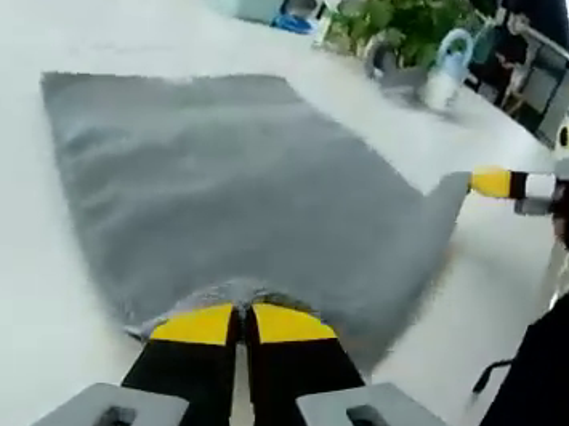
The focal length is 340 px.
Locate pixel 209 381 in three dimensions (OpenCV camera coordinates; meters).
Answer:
(-0.016, 0.040, 0.070)

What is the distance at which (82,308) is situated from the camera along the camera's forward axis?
0.488 ft

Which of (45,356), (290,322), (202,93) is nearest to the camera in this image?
(290,322)

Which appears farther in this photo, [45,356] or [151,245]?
[151,245]

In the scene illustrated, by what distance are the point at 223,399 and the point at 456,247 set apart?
0.33 meters

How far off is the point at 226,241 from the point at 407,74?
61.2cm

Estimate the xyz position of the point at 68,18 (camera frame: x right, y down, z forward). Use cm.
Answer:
(-37.5, -32.2, 42.7)

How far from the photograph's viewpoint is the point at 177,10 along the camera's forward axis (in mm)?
665

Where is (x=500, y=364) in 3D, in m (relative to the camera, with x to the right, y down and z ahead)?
(0.175, 0.131, 0.214)

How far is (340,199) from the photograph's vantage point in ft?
1.01

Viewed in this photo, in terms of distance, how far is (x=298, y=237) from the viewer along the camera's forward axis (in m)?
0.25

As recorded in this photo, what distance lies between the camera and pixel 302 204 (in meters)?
0.28

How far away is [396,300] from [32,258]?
0.788ft

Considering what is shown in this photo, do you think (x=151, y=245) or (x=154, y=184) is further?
(x=154, y=184)

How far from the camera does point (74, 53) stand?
1.125ft

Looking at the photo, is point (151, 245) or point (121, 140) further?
point (121, 140)

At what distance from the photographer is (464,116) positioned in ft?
2.85

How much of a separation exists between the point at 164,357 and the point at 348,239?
211 mm

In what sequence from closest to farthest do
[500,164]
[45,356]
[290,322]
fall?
[290,322] < [45,356] < [500,164]

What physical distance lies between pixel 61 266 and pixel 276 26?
35.56 inches

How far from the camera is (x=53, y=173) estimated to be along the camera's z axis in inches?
7.85

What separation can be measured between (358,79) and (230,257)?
0.60m

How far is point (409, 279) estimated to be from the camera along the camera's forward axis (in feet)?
0.85
